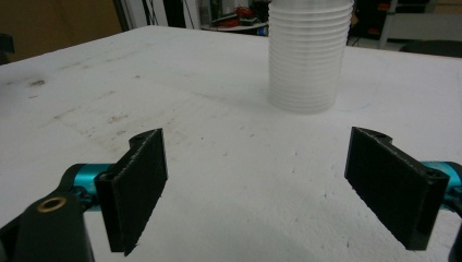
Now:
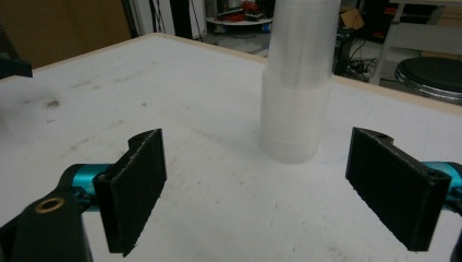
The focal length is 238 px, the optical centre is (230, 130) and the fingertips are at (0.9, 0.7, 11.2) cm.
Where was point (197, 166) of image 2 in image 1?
[199, 123]
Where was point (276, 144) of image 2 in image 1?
[288, 100]
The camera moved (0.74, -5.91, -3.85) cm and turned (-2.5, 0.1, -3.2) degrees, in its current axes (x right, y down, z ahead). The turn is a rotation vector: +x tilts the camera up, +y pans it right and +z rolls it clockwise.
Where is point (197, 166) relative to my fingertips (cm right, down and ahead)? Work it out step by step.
Same point in image 1: (199, 123)
Lens distortion: small
With the camera's turn undone = (199, 123) rotated by (2.5, -0.1, 3.2) degrees = (199, 111)
Shift in y = 111 - 166 = -55 px
Pixels from centre = 111 - 130 = -19 px
Depth = (focal length · move down - pixels from centre · move ahead) / shift = (238 · (-5.91) - (-19) · (-3.85)) / (-55) = (-1406.58 - 73.15) / (-55) = -1479.73 / (-55) = 26.9 cm
Right of the camera = (x - centre x) · depth / focal length = (197 - 230) · 26.9 / 238 = -3.7 cm
Down from the camera = (y - centre y) · depth / focal length = (166 - 130) · 26.9 / 238 = 4.1 cm
From the fingertips = (right, down, depth) - fingertips = (-3.7, 4.1, 26.9) - (0.9, 0.7, 11.2) = (-4.6, 3.4, 15.7) cm
Would closing now pinch that exact spot? no
